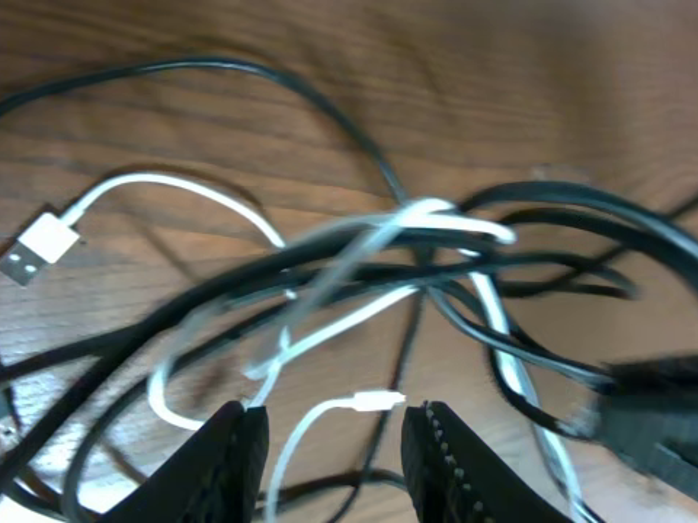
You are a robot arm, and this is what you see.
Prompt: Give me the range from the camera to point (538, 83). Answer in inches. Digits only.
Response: 13

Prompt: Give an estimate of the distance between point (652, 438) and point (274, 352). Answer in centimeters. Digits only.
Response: 16

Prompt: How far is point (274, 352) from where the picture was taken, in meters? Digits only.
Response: 0.23

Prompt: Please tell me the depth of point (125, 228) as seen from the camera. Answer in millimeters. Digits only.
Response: 187

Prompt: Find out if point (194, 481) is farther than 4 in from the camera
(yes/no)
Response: No.

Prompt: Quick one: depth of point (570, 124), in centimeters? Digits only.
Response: 37

